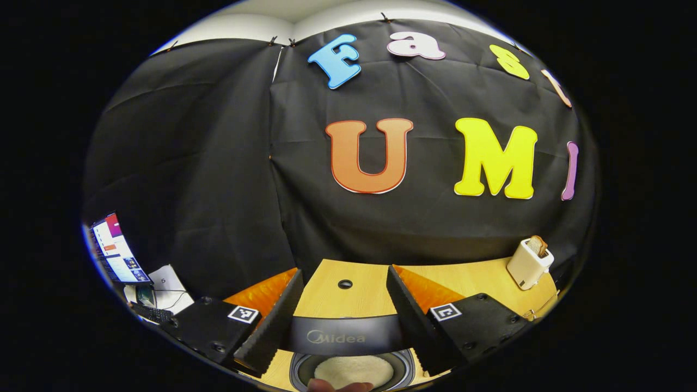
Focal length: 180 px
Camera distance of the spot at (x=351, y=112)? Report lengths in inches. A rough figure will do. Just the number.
22
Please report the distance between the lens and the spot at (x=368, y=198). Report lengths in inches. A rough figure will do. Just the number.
24
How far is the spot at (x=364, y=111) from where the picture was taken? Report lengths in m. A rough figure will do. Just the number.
0.54
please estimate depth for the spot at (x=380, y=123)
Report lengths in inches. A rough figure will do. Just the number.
21
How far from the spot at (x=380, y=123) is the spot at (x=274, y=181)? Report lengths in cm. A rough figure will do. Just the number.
52
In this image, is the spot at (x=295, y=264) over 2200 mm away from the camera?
Nope.
